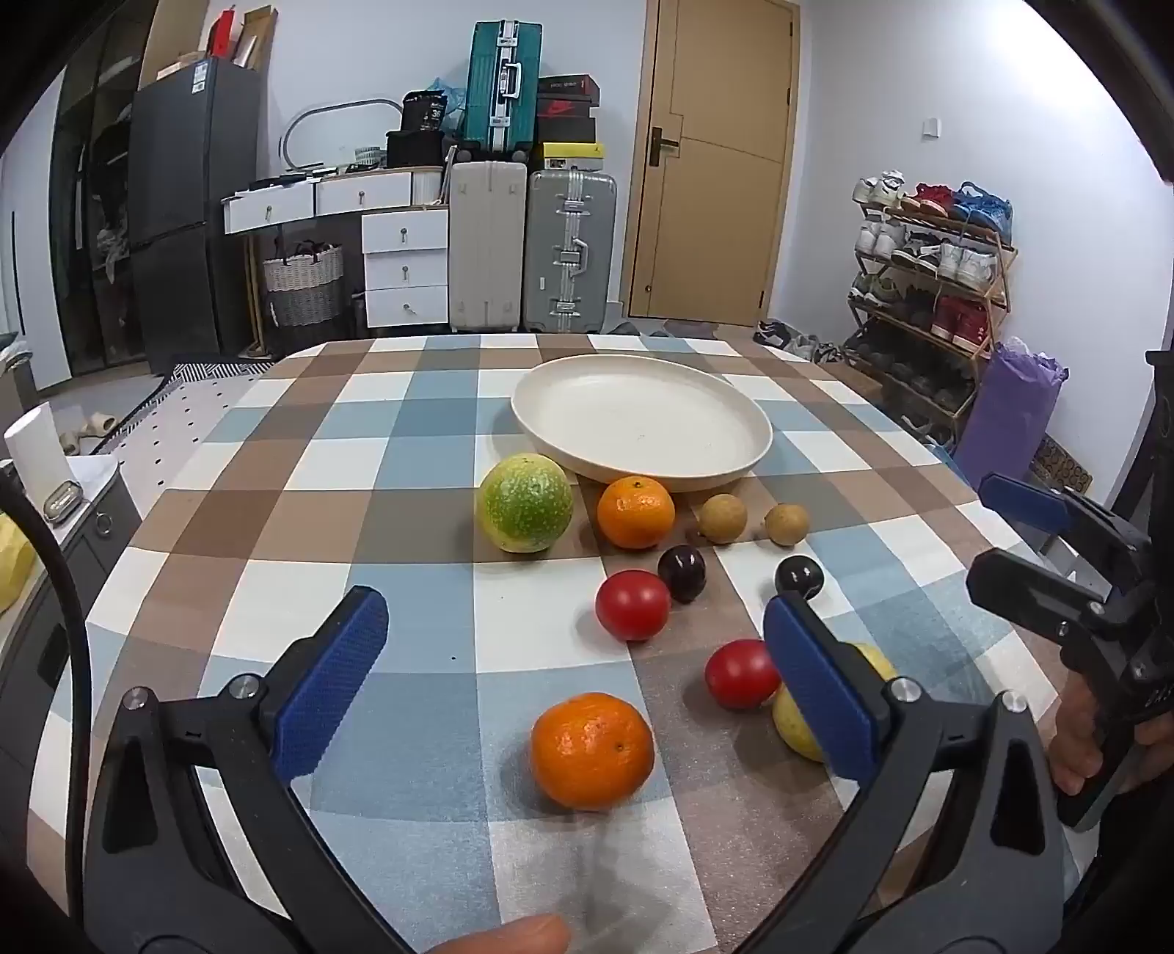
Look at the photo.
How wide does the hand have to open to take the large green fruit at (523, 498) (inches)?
I'd put it at 2.1 in.
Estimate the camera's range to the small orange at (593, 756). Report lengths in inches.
The small orange at (593, 756) sits about 5.1 in away.
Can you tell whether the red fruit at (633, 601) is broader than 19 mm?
Yep.
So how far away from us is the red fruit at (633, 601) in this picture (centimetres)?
Close to 20.3 cm.
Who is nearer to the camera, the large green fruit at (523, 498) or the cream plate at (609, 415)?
The large green fruit, I think.
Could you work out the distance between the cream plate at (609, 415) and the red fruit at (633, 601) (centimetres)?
~23.5 cm
